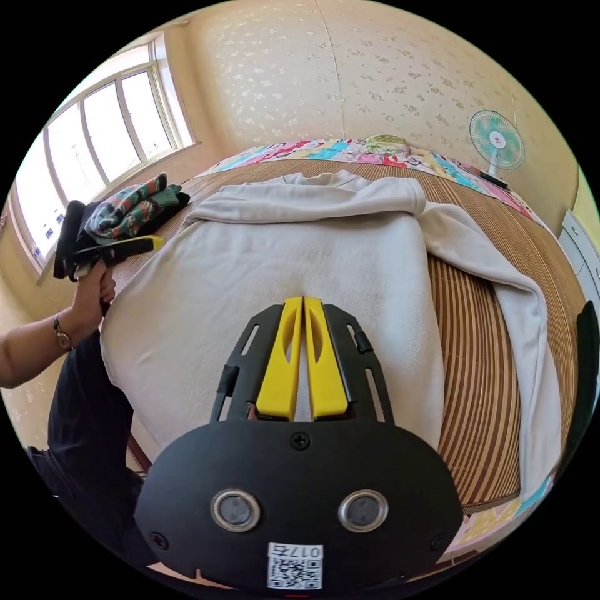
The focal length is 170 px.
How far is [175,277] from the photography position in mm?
277

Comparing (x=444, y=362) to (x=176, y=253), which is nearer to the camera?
(x=444, y=362)

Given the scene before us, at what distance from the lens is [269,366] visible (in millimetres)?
75

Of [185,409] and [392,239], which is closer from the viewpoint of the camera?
[185,409]

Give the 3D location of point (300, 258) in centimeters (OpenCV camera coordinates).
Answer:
(0.1, -7.0, 24.7)

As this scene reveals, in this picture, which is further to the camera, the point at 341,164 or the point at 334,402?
the point at 341,164

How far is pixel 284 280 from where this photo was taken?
0.745 ft

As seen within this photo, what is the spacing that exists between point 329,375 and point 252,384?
3.3cm

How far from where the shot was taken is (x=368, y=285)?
0.194 metres

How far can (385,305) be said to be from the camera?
0.174 metres

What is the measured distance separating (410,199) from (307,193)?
0.197 meters

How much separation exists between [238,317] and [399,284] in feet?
0.630

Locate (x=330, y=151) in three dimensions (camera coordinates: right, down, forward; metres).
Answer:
(0.196, -0.978, 0.838)

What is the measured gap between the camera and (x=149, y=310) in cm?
24.0

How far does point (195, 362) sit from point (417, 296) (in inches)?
10.02

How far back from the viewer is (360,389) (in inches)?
2.56

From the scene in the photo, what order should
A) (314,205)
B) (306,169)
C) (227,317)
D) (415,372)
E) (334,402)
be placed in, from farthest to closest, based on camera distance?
(306,169)
(314,205)
(227,317)
(415,372)
(334,402)

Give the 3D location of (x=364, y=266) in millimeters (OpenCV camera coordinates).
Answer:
(83, -52, 214)

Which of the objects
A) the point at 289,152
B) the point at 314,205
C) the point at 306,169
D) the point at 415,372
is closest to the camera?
the point at 415,372

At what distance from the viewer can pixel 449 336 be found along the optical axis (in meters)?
0.161

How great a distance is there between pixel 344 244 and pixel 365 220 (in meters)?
0.074

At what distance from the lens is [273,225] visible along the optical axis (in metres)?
0.312

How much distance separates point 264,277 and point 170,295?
0.172 m
